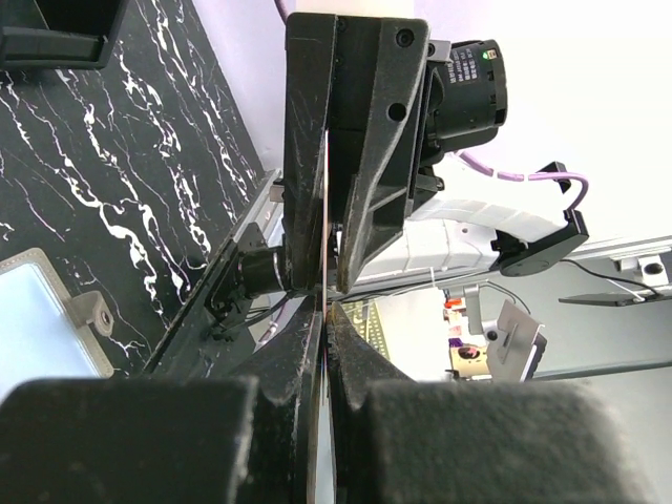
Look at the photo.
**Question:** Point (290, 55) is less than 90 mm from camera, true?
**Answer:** No.

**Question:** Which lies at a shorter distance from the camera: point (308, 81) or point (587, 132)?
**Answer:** Point (308, 81).

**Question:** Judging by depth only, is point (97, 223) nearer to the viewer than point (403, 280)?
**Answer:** Yes.

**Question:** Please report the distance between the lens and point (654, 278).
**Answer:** 725 mm.

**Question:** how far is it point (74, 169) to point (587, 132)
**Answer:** 732 mm.

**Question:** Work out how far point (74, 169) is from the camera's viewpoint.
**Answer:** 336 mm.

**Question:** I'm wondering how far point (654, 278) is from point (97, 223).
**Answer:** 867 mm.

